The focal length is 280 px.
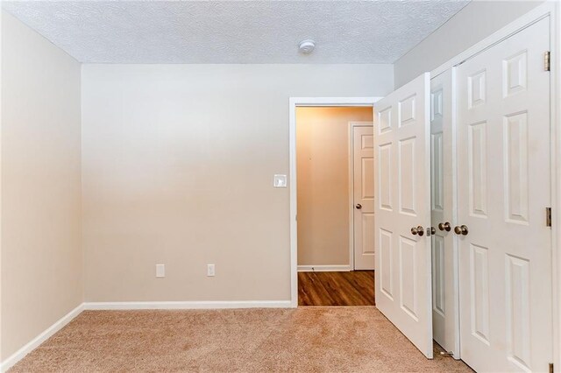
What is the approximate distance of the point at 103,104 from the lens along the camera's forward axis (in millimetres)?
2781

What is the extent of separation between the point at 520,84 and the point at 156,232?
9.83 feet

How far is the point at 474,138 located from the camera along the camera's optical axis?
5.88 feet

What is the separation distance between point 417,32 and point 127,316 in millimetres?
3530

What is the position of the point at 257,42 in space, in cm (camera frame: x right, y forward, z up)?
(-20, 238, 121)

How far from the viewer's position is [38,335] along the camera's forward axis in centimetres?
218

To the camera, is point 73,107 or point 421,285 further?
point 73,107

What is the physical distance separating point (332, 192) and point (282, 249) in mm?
1566

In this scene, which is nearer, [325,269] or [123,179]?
[123,179]

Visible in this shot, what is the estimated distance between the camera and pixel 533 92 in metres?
1.42

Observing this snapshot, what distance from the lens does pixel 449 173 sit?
6.53 ft

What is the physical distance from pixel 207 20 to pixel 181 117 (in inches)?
40.8

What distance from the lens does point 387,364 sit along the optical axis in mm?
1907

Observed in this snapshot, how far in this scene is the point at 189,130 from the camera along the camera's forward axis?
282cm

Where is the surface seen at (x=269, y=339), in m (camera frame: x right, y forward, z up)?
(-0.09, 2.23, -1.21)

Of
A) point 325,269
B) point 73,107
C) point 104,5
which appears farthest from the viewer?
point 325,269

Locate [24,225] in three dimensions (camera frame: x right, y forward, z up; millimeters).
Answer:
(-1880, 2076, -287)

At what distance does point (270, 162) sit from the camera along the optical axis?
9.32 feet

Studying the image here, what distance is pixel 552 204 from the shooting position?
1.35 m

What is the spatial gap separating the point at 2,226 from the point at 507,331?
3.21 metres

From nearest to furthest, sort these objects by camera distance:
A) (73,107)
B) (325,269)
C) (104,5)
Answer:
(104,5) → (73,107) → (325,269)

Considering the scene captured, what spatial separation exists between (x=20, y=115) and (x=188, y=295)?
2.03 meters

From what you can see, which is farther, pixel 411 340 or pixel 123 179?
pixel 123 179
